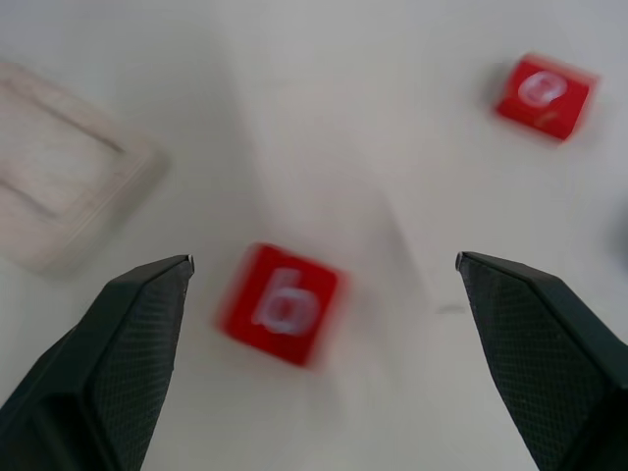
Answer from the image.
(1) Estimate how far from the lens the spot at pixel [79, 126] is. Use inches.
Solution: Around 6.8 in.
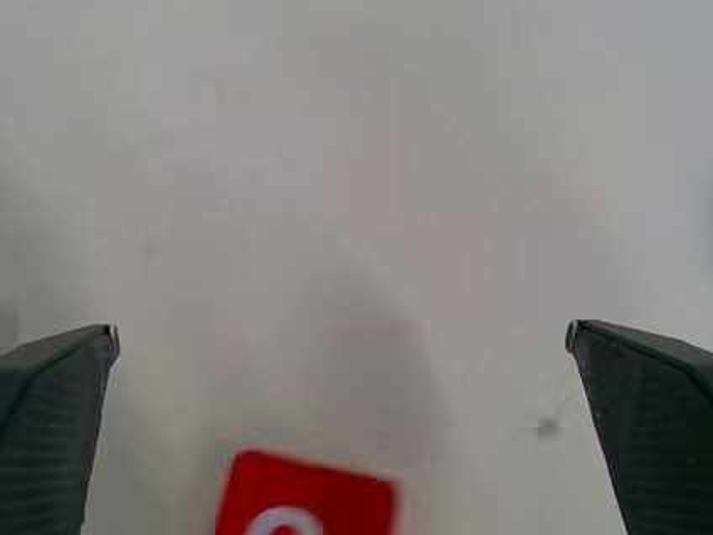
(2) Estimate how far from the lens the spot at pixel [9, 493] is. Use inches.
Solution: Around 2.5 in.
